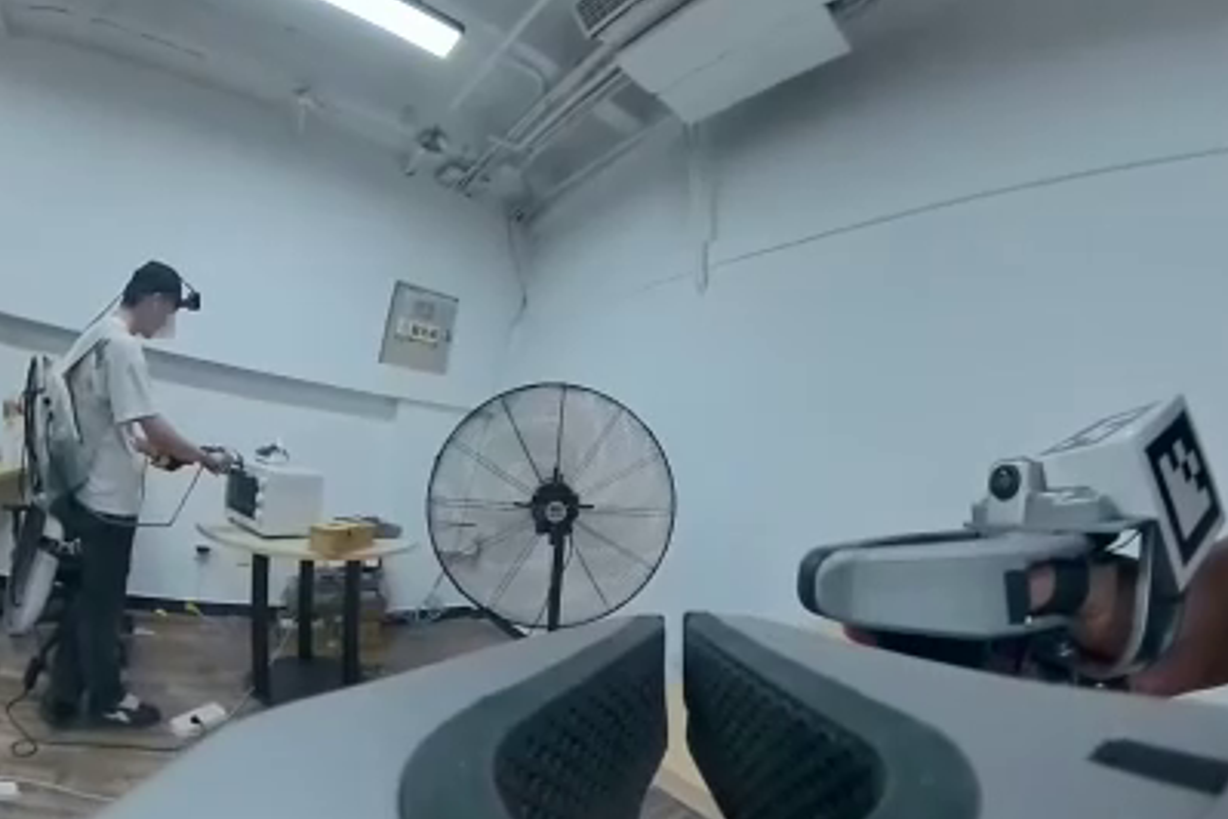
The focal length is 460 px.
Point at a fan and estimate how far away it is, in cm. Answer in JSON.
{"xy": [552, 488], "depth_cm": 145.7}
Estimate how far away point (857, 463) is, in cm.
156.2
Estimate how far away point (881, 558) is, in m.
0.143
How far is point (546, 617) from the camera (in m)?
1.436
